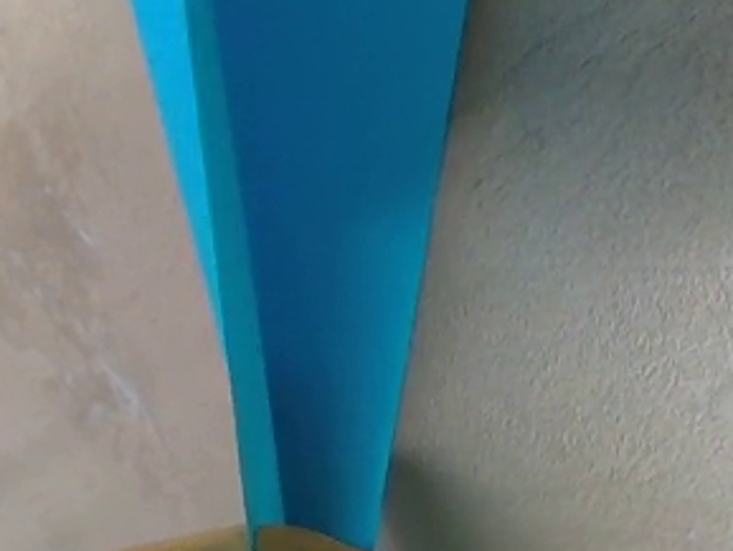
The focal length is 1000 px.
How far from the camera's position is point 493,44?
0.382 feet

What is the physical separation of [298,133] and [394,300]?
2.8 centimetres

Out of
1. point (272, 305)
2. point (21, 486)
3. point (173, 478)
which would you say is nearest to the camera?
point (272, 305)

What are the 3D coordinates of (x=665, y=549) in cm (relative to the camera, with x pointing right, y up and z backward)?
(3.9, -3.6, -13.9)

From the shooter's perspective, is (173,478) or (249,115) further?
(173,478)

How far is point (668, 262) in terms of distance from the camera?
0.381 feet

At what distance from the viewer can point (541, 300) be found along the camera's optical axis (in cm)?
13.1

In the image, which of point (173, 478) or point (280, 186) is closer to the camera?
point (280, 186)

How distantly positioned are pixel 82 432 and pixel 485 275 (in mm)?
162

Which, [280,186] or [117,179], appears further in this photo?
[117,179]

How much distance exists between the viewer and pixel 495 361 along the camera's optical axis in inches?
5.63

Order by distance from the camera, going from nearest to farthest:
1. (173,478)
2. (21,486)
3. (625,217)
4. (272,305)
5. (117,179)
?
(625,217) < (272,305) < (117,179) < (173,478) < (21,486)

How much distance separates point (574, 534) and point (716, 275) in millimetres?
54

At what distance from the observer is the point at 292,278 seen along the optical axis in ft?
0.462

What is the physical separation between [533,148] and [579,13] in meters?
0.018

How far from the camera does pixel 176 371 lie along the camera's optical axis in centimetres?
20.9

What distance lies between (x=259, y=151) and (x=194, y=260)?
0.053 metres

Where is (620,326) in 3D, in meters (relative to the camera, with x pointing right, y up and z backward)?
(0.030, -0.006, -0.125)

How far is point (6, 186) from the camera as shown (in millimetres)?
221

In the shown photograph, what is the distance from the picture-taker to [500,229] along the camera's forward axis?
130mm

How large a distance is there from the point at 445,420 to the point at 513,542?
2.2 centimetres

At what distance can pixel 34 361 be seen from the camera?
0.859 feet

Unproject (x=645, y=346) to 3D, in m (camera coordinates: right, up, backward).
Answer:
(0.033, -0.008, -0.124)
